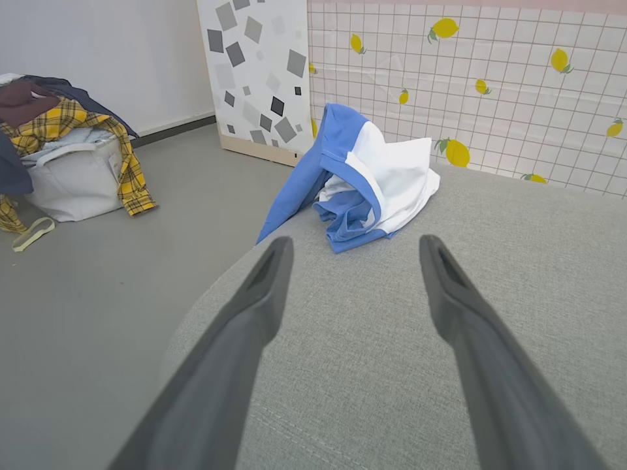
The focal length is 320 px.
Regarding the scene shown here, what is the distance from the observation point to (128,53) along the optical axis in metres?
1.46

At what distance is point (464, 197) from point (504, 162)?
638mm

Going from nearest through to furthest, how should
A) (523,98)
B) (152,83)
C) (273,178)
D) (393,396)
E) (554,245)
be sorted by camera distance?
(393,396)
(554,245)
(523,98)
(273,178)
(152,83)

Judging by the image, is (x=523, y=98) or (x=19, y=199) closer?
(x=523, y=98)

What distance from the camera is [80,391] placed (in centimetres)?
64.1

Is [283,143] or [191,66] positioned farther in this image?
[191,66]

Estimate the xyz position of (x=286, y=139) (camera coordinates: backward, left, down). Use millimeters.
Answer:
(-1338, 112, -406)

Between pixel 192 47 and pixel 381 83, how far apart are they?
1.18m

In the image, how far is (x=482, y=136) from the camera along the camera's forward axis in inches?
36.11

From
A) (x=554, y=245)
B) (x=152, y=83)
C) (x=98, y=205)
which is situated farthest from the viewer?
(x=152, y=83)

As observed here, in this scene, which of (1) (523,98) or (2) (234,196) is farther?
(2) (234,196)

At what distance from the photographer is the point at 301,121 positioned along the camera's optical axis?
4.098 ft

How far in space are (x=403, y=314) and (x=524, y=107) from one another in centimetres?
85.3

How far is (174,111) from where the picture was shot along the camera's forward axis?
5.678ft

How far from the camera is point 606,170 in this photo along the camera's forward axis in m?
0.78

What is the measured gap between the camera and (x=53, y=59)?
1265 mm

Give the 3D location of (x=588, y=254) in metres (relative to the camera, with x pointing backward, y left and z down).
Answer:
(-0.315, -0.298, 0.021)

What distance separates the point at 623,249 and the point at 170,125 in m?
1.91

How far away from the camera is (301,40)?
1.08m

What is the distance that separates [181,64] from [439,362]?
1888 millimetres

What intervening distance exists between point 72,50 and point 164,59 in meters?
0.39

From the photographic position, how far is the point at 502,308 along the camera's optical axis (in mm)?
273

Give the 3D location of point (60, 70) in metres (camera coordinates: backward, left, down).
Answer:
(-1.296, 1.012, -0.661)
